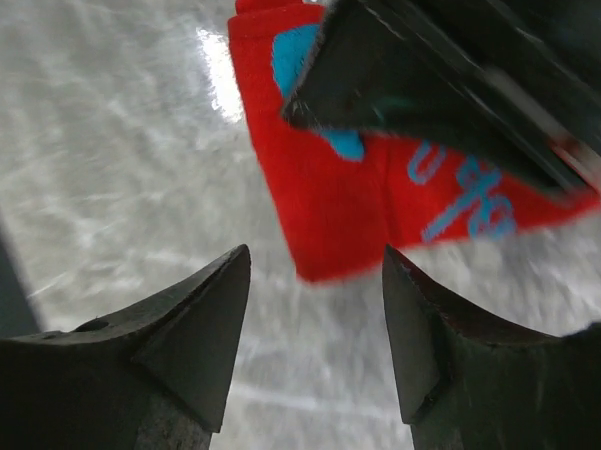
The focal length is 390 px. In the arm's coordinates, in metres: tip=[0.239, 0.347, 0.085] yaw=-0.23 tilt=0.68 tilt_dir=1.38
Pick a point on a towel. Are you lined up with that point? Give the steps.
Towel: at (340, 204)
Where the gripper would land if it went straight down: (323, 220)
Offset right in the picture ≈ 0.009 m
Offset up in the picture ≈ 0.008 m
Picture right, in the arm's axes = (cos(yaw), sin(yaw)) = (cos(-0.23), sin(-0.23)) = (0.974, -0.228)
Picture up, in the arm's axes = (-sin(yaw), cos(yaw)) = (0.228, 0.974)
Move = offset right · picture right + offset up · picture up = 0.009 · (0.974, -0.228) + 0.008 · (0.228, 0.974) = (0.011, 0.006) m
New position = tip + move = (0.239, 0.347) + (0.011, 0.006) = (0.250, 0.353) m
Length of the move = √(0.011² + 0.006²) = 0.013 m
Lined up (within 0.02 m)? 0.013 < 0.02, so yes
